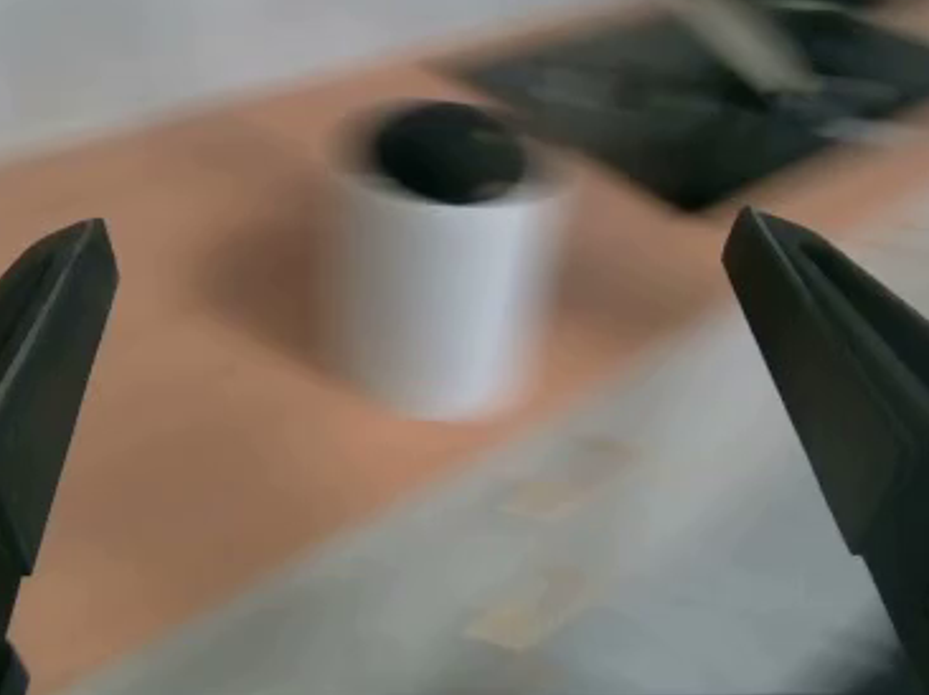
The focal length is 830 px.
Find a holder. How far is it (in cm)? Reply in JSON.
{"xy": [440, 295], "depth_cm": 53.5}
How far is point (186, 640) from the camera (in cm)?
50.3
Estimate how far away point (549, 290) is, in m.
0.749
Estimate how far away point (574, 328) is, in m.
0.718
